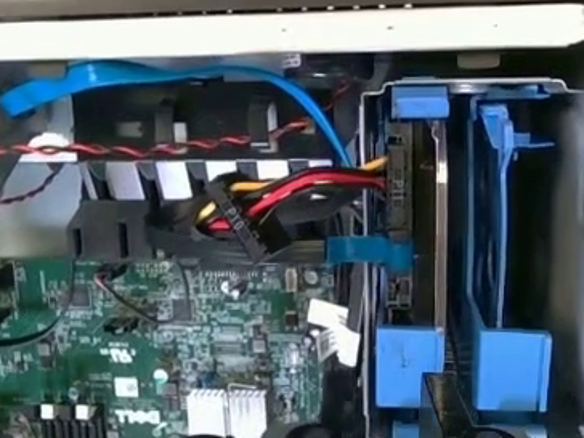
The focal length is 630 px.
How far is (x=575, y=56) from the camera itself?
0.572 feet

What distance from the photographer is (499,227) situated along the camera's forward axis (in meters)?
0.208

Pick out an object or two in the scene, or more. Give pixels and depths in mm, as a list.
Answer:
- disk [409,361]: 196 mm
- motherboard [151,326]: 360 mm
- bare blue bracket [514,371]: 191 mm

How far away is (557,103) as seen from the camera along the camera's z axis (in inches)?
8.13

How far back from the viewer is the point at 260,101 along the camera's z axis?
9.33 inches

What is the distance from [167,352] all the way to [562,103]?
252 mm

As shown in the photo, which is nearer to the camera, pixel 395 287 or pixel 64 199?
pixel 395 287

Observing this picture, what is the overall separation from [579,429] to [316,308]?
0.403 ft

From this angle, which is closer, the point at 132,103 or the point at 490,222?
the point at 490,222

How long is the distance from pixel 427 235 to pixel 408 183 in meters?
0.018

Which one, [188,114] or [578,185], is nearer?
[578,185]

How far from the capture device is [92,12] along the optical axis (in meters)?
0.178

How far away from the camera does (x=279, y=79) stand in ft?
0.717

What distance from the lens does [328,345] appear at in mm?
287

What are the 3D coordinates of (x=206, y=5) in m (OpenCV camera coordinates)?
(-0.023, -0.058, 0.172)

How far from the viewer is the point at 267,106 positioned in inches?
9.31

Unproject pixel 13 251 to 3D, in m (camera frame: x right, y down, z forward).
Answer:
(-0.160, 0.018, 0.376)

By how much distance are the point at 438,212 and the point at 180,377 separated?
0.223 m
